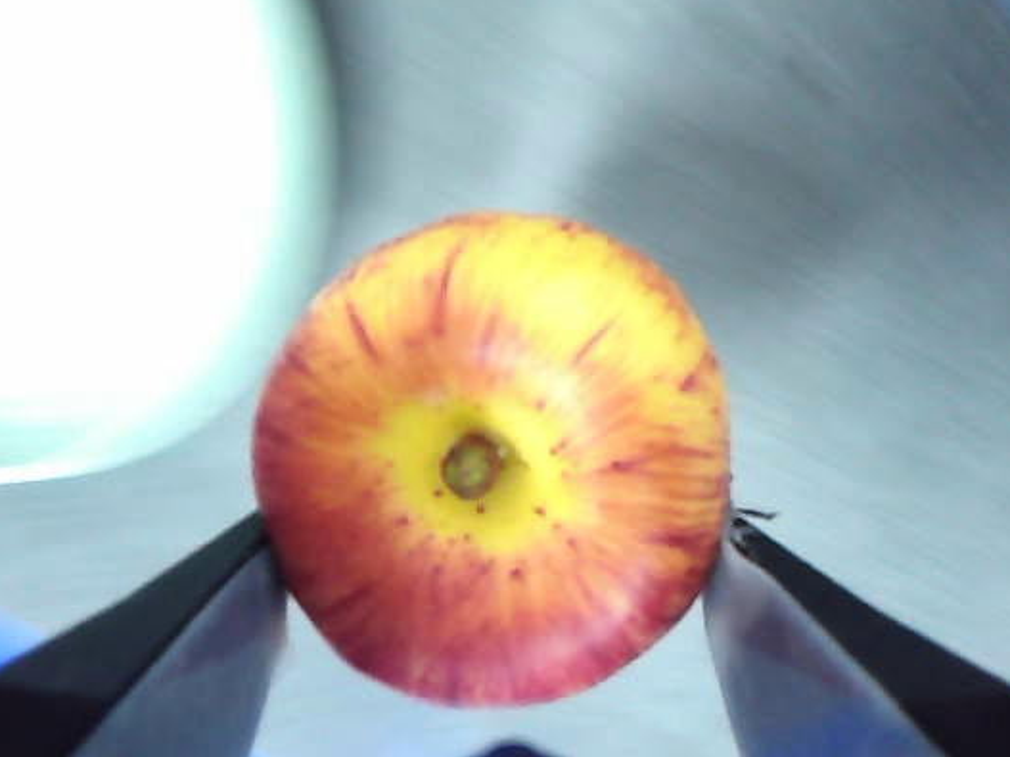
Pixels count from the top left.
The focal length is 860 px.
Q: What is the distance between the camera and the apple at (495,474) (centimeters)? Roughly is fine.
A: 11 cm.
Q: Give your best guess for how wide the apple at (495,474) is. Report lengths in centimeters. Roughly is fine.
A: 6 cm.
